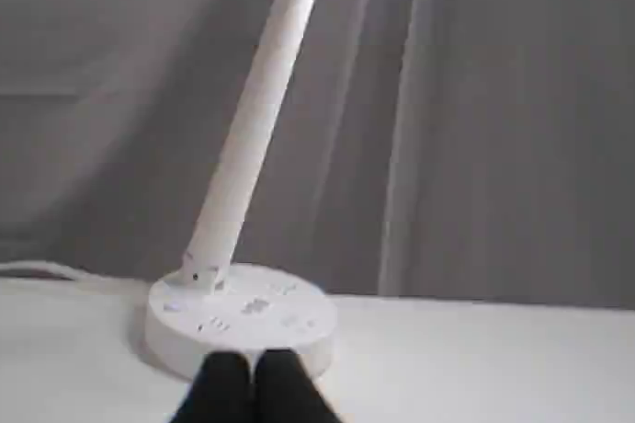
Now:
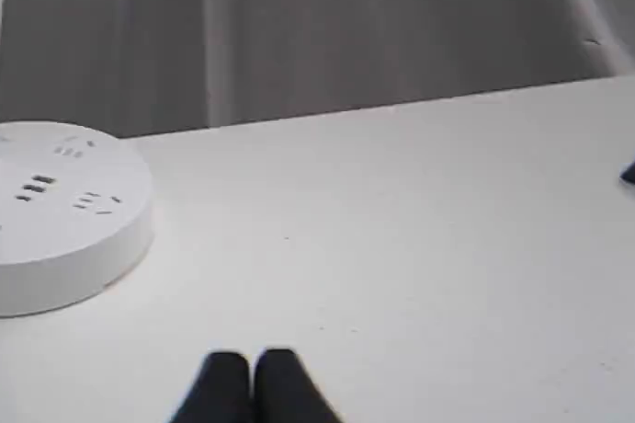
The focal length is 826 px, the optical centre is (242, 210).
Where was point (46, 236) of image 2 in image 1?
[260, 338]
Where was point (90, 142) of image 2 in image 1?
[295, 285]
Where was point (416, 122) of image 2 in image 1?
[556, 323]
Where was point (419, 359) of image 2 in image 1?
out of view
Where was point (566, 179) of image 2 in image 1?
out of view
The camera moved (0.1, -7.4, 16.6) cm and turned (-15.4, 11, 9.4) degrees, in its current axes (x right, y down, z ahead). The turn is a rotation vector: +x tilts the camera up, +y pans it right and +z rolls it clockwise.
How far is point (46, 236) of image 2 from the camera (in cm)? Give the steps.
Match in image 1: (260, 338)
Lens distortion: small
Corrected for the turn = (260, 338) rotated by (15.4, -11, -9.4) degrees = (103, 124)
Parallax in y = 124 - 236 = -112 px
Pixels from centre = 124 - 210 = -86 px
Depth = (focal length · move down - pixels from centre · move ahead) / parallax = (826 · (-7.4) - (-86) · 16.6) / (-112) = (-6112.4 - (-1427.6)) / (-112) = -4684.8 / (-112) = 41.8 cm
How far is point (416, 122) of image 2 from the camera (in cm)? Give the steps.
Match in image 1: (556, 323)
Lens distortion: small
Corrected for the turn = (556, 323) rotated by (15.4, -11, -9.4) degrees = (382, 62)
Parallax in y = 62 - 122 = -60 px
Pixels from centre = 62 - 210 = -148 px
Depth = (focal length · move down - pixels from centre · move ahead) / parallax = (826 · (-7.4) - (-148) · 16.6) / (-60) = (-6112.4 - (-2456.8)) / (-60) = -3655.6 / (-60) = 60.9 cm
